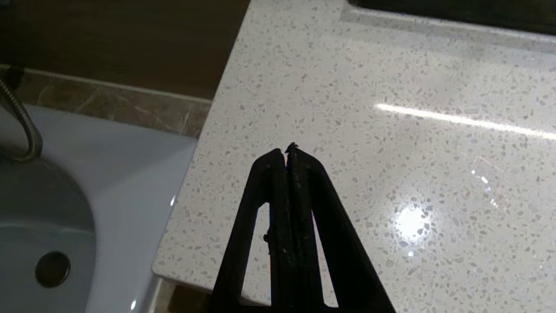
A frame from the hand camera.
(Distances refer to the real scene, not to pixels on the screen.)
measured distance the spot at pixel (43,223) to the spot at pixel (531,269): 38.7 inches
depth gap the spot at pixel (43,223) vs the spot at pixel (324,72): 22.7 inches
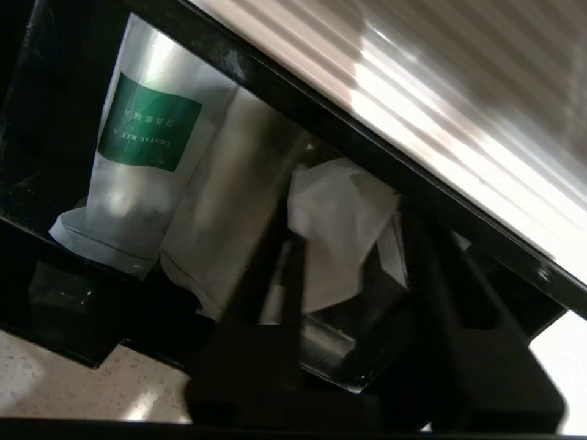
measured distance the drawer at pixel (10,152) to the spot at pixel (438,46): 6.1 inches
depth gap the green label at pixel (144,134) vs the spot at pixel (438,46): 2.0 inches
